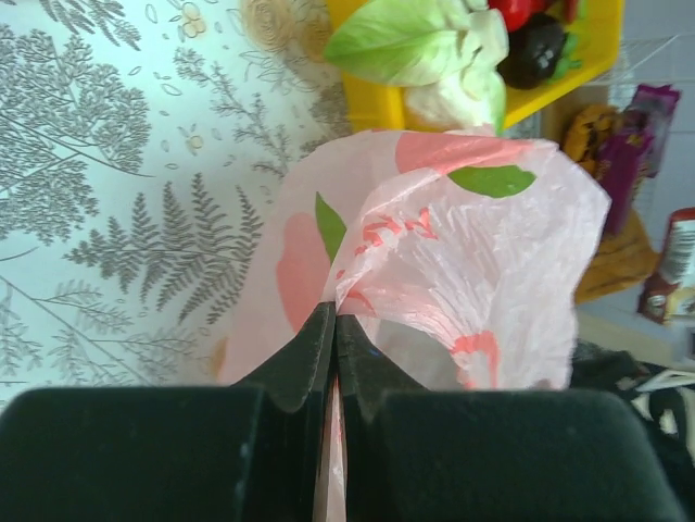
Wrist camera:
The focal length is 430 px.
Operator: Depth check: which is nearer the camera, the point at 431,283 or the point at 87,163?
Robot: The point at 431,283
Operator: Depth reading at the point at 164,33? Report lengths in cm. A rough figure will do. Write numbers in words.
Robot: Twenty-three centimetres
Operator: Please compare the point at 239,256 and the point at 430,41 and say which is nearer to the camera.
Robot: The point at 430,41
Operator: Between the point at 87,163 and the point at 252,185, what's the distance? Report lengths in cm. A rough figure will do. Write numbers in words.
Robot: Ten centimetres
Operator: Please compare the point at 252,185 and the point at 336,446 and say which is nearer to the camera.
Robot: The point at 336,446
